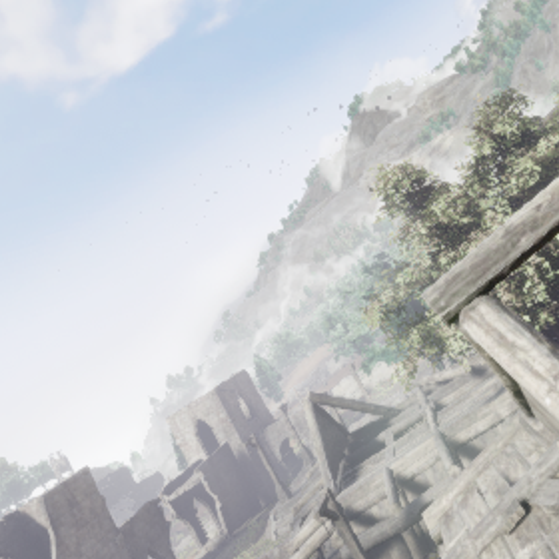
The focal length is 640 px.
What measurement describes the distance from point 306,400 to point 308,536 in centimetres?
581

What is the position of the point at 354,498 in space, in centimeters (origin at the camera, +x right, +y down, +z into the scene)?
(300, 764, 2531)

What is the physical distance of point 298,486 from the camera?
1906 inches

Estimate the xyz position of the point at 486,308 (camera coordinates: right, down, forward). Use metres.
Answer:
(2.10, 0.26, 6.36)

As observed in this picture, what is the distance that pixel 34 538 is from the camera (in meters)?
47.8

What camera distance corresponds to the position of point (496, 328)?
20.0 feet

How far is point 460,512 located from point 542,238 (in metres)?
5.59

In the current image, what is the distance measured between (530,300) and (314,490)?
53.1ft

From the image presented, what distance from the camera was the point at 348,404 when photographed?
101 ft

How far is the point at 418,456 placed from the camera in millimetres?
24837

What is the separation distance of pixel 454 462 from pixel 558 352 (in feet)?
59.4

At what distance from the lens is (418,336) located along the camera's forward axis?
20.5 meters

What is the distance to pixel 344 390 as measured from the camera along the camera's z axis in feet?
264

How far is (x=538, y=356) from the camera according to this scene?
557 cm

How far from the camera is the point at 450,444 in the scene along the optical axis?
964 inches

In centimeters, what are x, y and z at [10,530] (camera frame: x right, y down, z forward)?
(-1620, 1481, 4699)

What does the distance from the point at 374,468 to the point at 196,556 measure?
33932 millimetres
